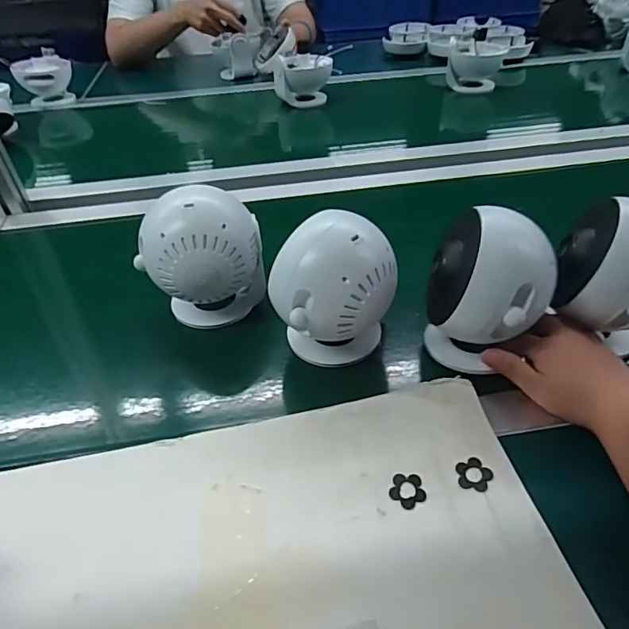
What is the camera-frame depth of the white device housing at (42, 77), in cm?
105.0
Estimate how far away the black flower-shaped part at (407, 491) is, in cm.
35.9
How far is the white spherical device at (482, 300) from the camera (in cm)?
41.5
